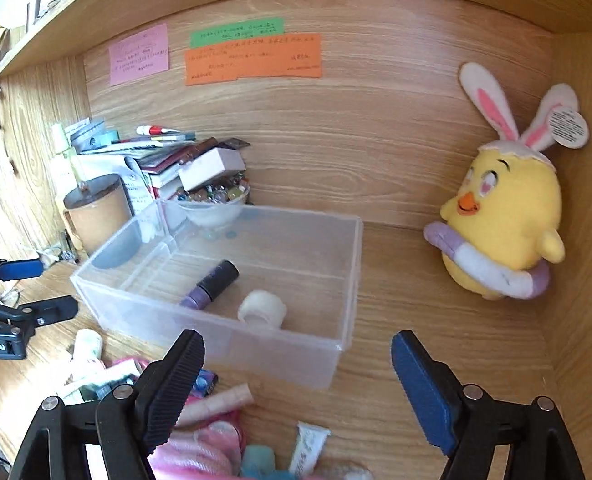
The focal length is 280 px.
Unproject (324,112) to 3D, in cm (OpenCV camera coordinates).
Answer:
(3.8, -17.2, 35.1)

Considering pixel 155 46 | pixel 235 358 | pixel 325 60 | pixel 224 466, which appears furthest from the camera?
pixel 155 46

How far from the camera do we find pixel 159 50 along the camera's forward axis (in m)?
0.339

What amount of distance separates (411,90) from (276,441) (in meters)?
0.399

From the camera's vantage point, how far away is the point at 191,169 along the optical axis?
14.36 inches

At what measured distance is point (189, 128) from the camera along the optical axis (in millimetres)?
411

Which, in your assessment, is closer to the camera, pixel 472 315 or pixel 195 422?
pixel 195 422

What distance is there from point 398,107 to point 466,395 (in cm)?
34.7

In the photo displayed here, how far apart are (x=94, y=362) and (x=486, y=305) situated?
1.375ft

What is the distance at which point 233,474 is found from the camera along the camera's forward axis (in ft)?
0.422

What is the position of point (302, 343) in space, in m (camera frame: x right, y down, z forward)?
(0.004, 0.065, 0.170)

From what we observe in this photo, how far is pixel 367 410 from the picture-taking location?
187 millimetres

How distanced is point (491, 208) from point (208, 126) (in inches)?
15.63

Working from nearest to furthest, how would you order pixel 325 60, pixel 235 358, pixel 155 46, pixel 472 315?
pixel 235 358 → pixel 472 315 → pixel 325 60 → pixel 155 46

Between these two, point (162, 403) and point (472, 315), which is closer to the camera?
point (162, 403)

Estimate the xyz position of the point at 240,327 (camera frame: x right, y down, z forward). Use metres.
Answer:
(-0.037, 0.059, 0.180)

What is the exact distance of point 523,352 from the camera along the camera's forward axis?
0.680 ft

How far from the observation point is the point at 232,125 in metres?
0.393

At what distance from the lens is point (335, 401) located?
195 millimetres

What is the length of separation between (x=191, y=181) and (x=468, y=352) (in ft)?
1.302

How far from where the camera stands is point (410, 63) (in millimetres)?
282

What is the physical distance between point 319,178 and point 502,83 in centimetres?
30.3

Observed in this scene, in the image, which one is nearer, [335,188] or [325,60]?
[325,60]
